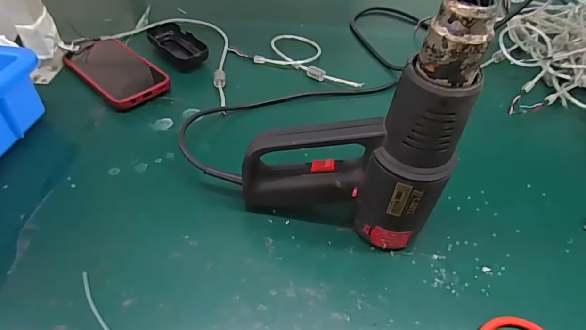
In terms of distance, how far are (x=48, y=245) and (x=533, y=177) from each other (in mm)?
522

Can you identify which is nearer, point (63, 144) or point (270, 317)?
point (270, 317)

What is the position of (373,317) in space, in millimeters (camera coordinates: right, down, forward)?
(69, 131, 318)

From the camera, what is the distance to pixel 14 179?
0.397 meters

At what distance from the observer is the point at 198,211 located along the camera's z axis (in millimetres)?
387

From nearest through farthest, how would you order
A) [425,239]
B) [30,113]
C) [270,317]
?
[270,317] → [425,239] → [30,113]

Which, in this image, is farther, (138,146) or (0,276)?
(138,146)

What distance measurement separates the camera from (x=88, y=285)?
323 mm

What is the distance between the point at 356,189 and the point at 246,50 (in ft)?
1.159

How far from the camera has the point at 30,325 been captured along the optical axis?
30.1 centimetres

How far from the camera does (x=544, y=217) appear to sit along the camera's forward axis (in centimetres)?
39.6

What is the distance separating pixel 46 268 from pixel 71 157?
14.1 cm

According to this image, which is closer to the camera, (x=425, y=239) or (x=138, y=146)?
(x=425, y=239)

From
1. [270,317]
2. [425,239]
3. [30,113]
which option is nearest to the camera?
[270,317]

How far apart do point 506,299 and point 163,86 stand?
45.9cm

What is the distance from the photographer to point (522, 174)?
0.441 meters

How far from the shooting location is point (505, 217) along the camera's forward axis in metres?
0.397

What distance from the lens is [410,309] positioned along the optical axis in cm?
32.4

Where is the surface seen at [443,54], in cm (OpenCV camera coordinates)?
(9.3, -6.9, 23.2)

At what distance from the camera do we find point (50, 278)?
1.075 ft

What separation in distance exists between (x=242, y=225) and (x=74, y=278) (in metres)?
0.155

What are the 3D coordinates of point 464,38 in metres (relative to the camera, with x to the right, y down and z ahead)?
(0.102, -0.075, 0.221)

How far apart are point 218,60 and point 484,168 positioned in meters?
0.400
